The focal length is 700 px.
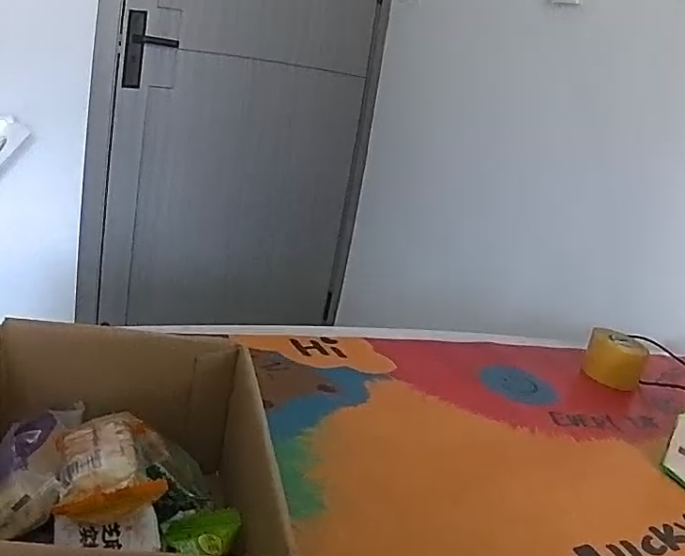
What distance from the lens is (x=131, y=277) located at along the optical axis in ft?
6.88

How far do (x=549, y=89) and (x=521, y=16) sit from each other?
224 millimetres

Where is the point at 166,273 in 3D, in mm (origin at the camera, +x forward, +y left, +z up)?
(2147, 546, 21)

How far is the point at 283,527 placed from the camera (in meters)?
0.26

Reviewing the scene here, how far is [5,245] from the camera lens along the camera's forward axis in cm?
187.8

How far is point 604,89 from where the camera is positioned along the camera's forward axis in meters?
1.37

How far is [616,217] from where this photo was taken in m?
1.34

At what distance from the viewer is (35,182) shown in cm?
186.6

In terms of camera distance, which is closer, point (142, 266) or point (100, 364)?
point (100, 364)

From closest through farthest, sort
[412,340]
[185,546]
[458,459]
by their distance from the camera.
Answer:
1. [185,546]
2. [458,459]
3. [412,340]

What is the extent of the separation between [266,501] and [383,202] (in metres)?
1.91

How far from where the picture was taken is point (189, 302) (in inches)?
87.15

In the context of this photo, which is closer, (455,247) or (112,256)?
(455,247)

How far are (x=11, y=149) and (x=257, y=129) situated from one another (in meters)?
0.75

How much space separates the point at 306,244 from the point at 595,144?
3.790 feet

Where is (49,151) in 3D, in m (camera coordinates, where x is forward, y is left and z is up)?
(1.859, 0.811, 0.389)

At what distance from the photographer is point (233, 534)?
0.33 meters

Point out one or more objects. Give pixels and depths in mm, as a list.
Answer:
- colourful cartoon-printed tabletop (431, 512): 475 mm
